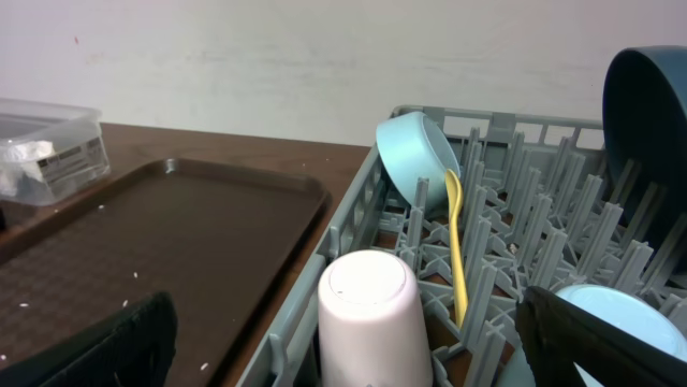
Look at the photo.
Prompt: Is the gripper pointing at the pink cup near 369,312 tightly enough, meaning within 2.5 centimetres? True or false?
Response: false

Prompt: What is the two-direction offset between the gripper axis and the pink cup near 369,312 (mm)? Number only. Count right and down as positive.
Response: [15, 58]

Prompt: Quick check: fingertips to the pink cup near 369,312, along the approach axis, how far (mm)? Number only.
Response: 64

